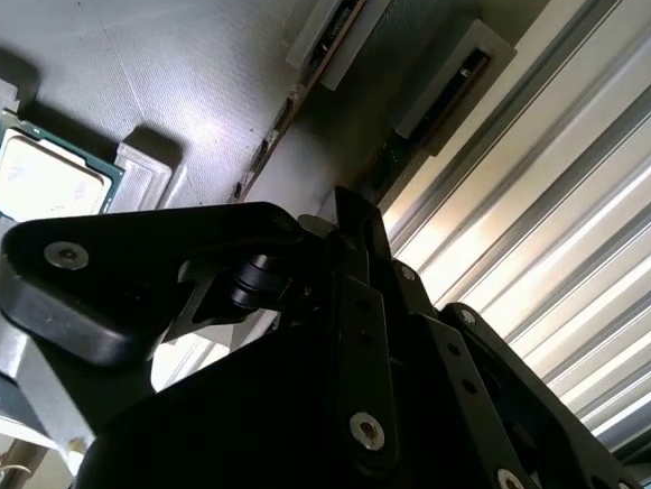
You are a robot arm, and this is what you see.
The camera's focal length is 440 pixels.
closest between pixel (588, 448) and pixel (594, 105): pixel (588, 448)
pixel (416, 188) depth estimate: 164 millimeters
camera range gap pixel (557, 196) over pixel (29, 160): 33 millimeters
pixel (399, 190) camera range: 151 millimeters
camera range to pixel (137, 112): 141 millimeters
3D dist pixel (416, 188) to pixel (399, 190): 16 millimeters
